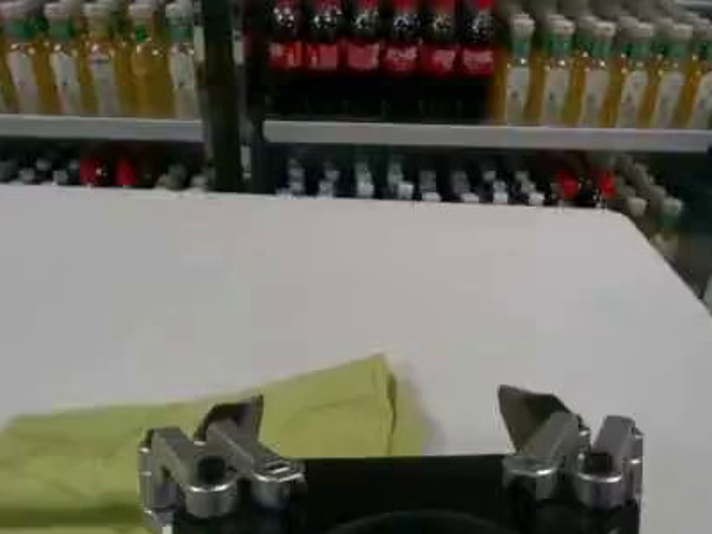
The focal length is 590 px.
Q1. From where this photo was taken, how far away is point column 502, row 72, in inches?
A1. About 42.7 in.

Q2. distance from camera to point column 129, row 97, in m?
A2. It's 1.113 m away.

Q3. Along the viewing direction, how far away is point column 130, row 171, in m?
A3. The camera is 1.225 m from point column 130, row 171.

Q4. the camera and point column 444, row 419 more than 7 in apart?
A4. Yes.

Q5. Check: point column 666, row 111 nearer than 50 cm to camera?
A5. No.

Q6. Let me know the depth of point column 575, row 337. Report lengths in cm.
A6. Estimated at 43.2 cm.

